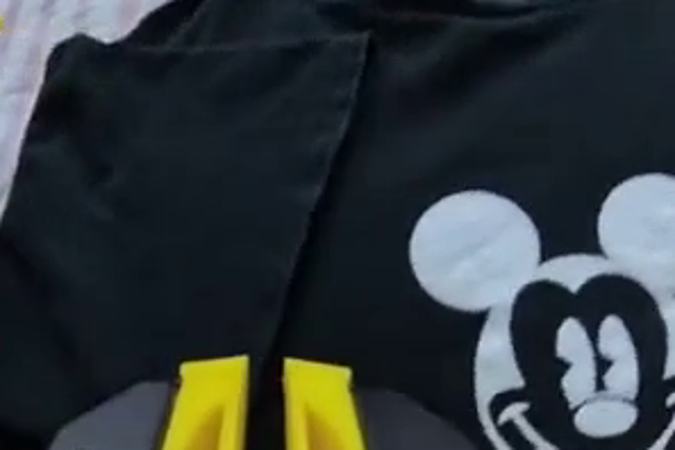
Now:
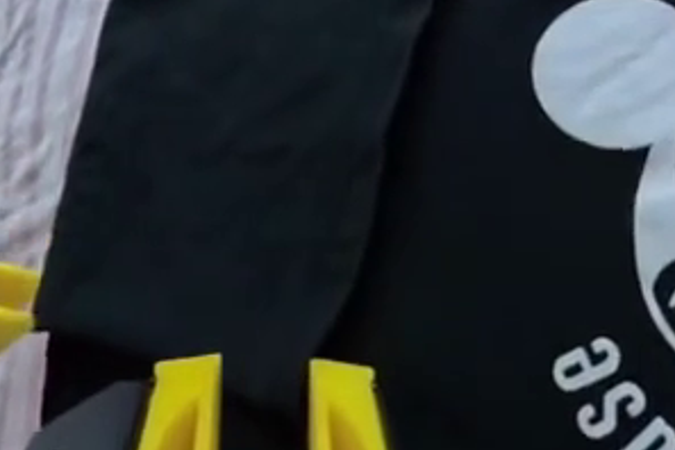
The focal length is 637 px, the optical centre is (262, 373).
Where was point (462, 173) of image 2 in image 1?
[347, 316]
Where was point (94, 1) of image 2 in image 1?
[19, 104]
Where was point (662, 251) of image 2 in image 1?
[494, 383]
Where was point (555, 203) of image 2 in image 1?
[419, 346]
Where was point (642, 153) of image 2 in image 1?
[483, 314]
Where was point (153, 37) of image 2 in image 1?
[80, 156]
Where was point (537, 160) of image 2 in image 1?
[407, 314]
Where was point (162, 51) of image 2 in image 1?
[88, 171]
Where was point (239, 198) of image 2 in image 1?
[155, 313]
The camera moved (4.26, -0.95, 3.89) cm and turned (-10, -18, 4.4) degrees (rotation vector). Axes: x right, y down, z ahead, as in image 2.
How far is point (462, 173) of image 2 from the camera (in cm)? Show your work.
In image 1: (347, 316)
Lens distortion: too large to triangulate
Depth by eye ≈ 16.8 cm
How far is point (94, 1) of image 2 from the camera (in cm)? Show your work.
In image 1: (19, 104)
Lens distortion: too large to triangulate
Depth by eye ≈ 32.9 cm
